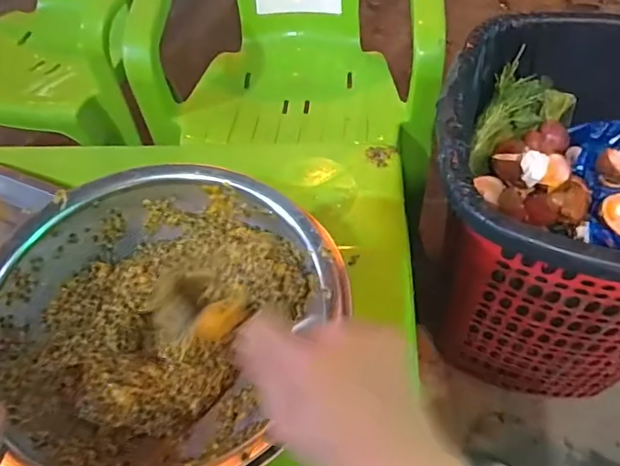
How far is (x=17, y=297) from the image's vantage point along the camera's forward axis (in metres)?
0.378

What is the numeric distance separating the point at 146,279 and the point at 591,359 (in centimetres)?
61.6

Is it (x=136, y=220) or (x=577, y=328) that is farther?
(x=577, y=328)

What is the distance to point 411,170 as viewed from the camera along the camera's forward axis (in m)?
0.962

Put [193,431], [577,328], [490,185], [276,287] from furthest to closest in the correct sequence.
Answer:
[490,185] > [577,328] > [276,287] > [193,431]

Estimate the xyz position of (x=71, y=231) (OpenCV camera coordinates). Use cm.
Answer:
(-18.4, -0.3, 40.9)

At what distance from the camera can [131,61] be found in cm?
80.4

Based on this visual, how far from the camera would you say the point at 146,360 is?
40.0 cm

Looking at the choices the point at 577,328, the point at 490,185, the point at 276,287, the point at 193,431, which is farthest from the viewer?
the point at 490,185

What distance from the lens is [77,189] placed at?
0.395 m

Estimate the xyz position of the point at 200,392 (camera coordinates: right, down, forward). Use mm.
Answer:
(-77, 112, 378)

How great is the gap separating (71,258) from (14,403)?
11.3 centimetres

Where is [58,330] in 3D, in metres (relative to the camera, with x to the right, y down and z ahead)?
(-0.182, 0.069, 0.390)

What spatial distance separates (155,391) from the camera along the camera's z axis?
1.224 feet

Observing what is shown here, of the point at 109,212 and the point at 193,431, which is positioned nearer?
the point at 193,431

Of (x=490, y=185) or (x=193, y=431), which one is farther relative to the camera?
(x=490, y=185)

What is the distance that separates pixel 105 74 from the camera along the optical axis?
0.883 meters

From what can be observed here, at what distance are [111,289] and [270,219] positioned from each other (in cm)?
13.4

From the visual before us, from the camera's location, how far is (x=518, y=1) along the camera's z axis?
1485 millimetres

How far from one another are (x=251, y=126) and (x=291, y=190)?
14.42 inches

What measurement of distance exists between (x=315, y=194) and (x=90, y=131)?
1.901ft

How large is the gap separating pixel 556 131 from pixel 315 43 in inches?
19.12

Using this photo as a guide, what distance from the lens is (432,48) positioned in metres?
0.776
